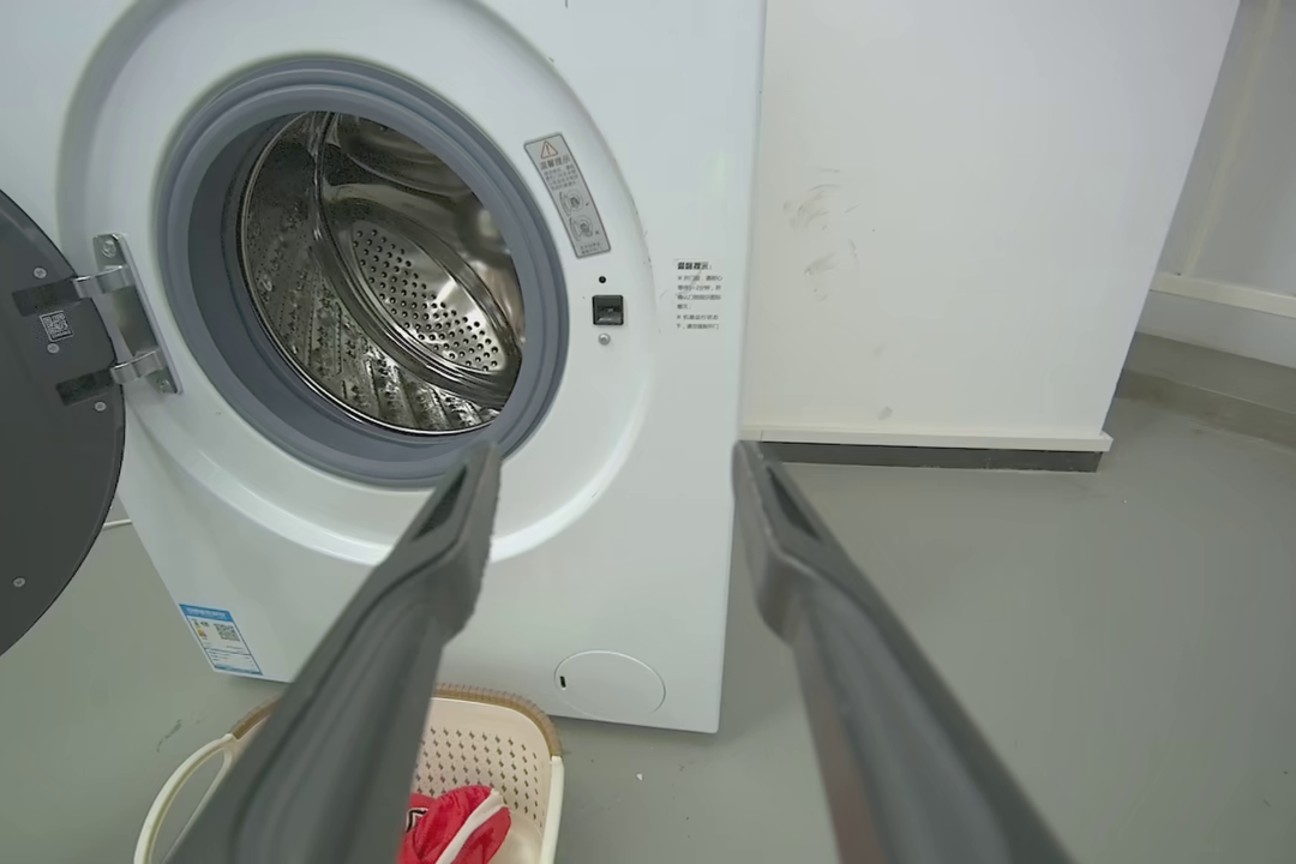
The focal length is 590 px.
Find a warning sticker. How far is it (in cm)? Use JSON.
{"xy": [547, 151], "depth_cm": 39.0}
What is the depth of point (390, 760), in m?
0.065
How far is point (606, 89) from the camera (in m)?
0.351
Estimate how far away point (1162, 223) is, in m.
0.846
